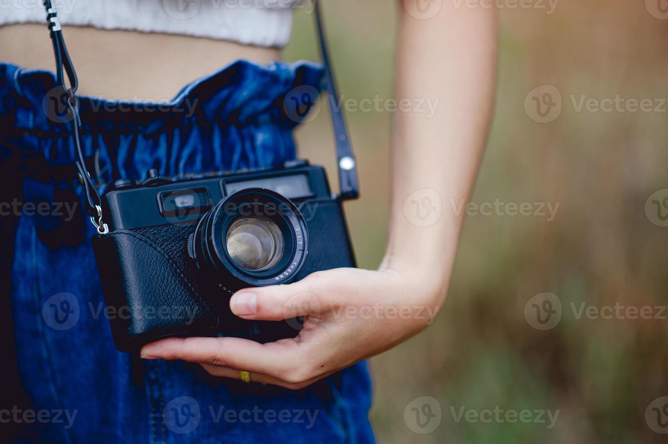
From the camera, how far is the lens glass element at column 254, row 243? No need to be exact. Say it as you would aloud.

Four hundred thirty-three millimetres.

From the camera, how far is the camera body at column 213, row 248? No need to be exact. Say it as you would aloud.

Three hundred ninety-five millimetres.

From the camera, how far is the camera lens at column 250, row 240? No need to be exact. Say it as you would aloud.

Four hundred thirty-two millimetres.

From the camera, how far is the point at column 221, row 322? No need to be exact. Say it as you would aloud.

Four hundred twenty-two millimetres.

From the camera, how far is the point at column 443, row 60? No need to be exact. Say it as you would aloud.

Four hundred sixty-five millimetres.

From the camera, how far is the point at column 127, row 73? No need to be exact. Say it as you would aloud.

Four hundred twenty-four millimetres.

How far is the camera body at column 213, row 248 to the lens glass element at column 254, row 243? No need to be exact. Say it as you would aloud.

Forty-two millimetres.

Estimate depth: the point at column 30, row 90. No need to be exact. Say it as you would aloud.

Three hundred ninety-four millimetres.

